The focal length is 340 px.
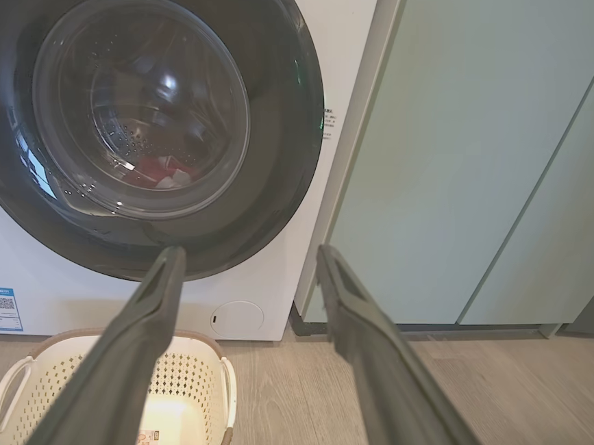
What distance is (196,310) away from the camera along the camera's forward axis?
0.668m

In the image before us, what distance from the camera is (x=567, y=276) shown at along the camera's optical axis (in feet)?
2.972

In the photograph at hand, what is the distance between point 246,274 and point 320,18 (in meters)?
0.444

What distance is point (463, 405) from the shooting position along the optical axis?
77.8 centimetres

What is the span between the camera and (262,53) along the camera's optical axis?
441 millimetres

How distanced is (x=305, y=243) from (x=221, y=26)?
0.382 metres

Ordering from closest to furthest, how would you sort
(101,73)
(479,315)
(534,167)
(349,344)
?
(349,344)
(101,73)
(534,167)
(479,315)

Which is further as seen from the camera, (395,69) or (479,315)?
(479,315)

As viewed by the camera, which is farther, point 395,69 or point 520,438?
point 520,438

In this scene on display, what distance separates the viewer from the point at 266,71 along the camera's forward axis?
454mm

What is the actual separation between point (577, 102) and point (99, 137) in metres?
0.834

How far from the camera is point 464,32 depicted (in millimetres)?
519

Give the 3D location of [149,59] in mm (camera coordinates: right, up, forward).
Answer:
(-207, 229, 447)

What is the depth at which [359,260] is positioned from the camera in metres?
0.703

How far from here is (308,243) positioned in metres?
0.641

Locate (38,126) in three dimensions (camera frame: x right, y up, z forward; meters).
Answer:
(-0.374, 0.140, 0.443)

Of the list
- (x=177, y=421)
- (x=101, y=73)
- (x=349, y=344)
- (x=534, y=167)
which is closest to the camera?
(x=349, y=344)

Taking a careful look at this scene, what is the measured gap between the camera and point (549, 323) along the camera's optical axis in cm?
104.1

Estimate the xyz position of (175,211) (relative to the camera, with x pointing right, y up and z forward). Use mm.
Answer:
(-198, 17, 537)

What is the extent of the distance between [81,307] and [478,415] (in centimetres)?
85.5

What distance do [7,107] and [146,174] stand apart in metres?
0.207

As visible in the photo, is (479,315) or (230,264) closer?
(230,264)

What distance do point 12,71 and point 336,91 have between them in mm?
449
